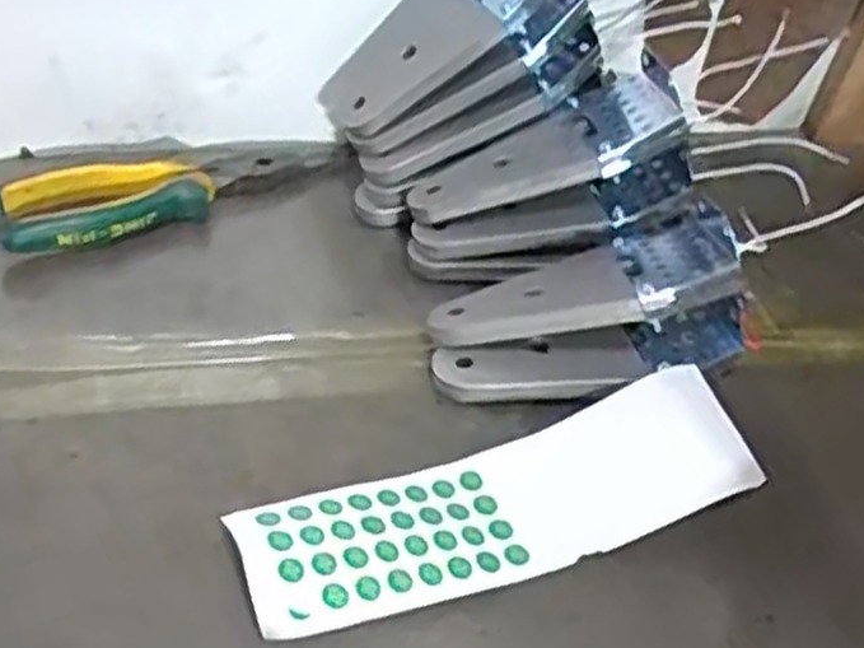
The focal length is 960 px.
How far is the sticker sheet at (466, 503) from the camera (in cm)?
38.4
